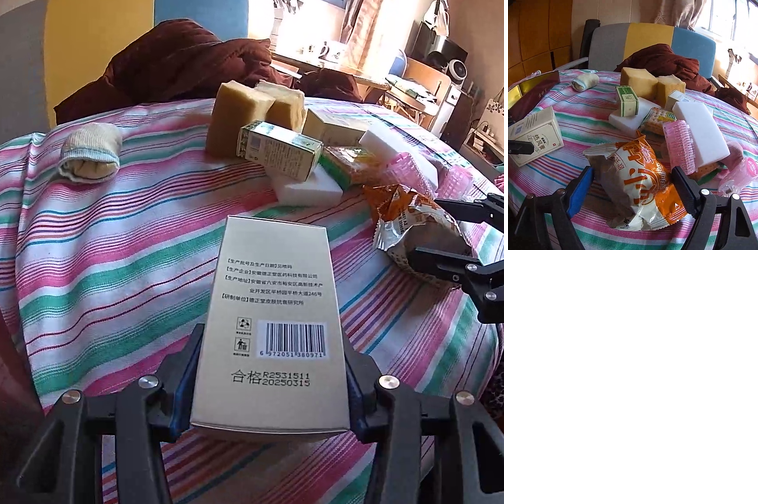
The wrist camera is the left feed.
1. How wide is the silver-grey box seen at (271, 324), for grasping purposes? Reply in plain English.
The silver-grey box seen at (271, 324) is roughly 1.9 in across.
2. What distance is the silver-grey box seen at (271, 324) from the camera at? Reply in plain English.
The silver-grey box seen at (271, 324) has a depth from the camera of 3.6 in.
